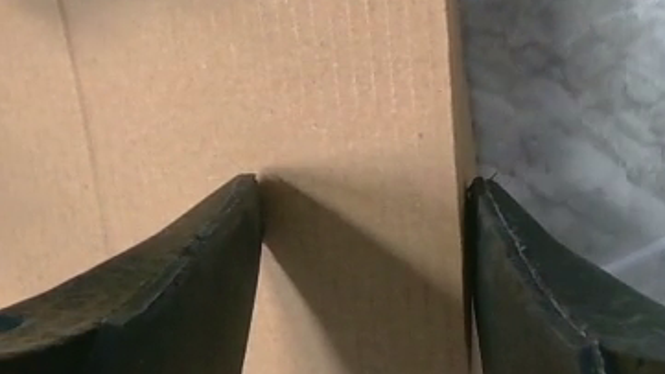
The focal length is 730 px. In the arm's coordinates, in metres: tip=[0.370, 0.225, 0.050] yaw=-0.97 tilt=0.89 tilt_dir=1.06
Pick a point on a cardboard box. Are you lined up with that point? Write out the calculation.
Cardboard box: at (120, 80)
Going straight down, the gripper lands at: (363, 194)
Offset right in the picture ≈ -0.052 m
Offset up in the picture ≈ 0.023 m
Picture right, in the arm's axes = (cos(yaw), sin(yaw)) = (cos(-0.97), sin(-0.97)) = (0.565, -0.825)
Picture up, in the arm's axes = (-sin(yaw), cos(yaw)) = (0.825, 0.565)
Move = offset right × picture right + offset up × picture up = -0.052 × (0.565, -0.825) + 0.023 × (0.825, 0.565) = (-0.010, 0.056) m
Goal = tip + move = (0.370, 0.225) + (-0.010, 0.056) = (0.360, 0.281) m
Distance to move = √((-0.010)² + 0.056²) = 0.057 m
Lined up (within 0.02 m)? 0.057 ≥ 0.02, so no
